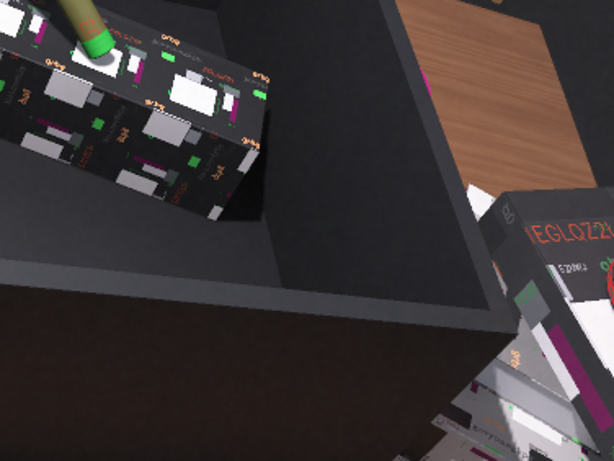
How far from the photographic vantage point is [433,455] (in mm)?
690

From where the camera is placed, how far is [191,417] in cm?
59.3

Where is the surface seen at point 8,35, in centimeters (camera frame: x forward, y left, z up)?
(71.0, 16.9, 11.1)

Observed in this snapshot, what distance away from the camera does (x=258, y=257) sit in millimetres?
787

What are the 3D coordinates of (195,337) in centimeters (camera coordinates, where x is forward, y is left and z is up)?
(53.8, 4.7, -4.5)

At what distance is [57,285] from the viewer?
1.608 ft

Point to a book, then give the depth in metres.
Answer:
(606, 370), 0.668 metres

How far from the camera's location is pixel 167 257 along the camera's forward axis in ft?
2.472

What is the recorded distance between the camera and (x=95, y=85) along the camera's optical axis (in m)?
0.717

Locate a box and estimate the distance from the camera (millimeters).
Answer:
[69, 100], 726 millimeters

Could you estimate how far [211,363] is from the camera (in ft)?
1.829

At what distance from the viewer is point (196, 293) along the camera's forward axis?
0.520 metres
